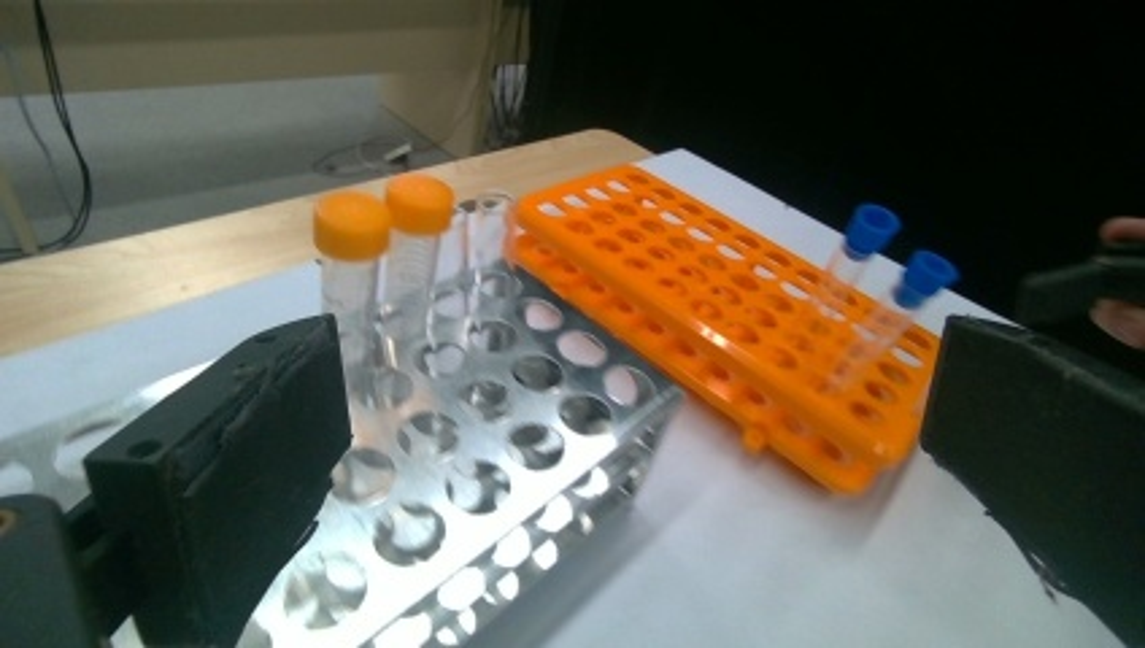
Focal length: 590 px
Query: The orange cap @ <352, 214> and the blue-capped test tube @ <933, 274>: which one is nearer to the camera? Reply in plain English.
Result: The orange cap, I think.
Query: 30 millimetres wide hole, the orange cap @ <352, 214> pass or not
Write 1 for yes and 0 for no.
Result: 1
Query: How far is the orange rack @ <692, 290> from me, looking through this camera (millimeters)? Reply in plain English.
Result: 315 millimetres.
Query: how far apart the orange rack @ <692, 290> and the orange cap @ <352, 214>
Measure in millimeters. Reply in plain English.
Result: My estimate is 199 millimetres.
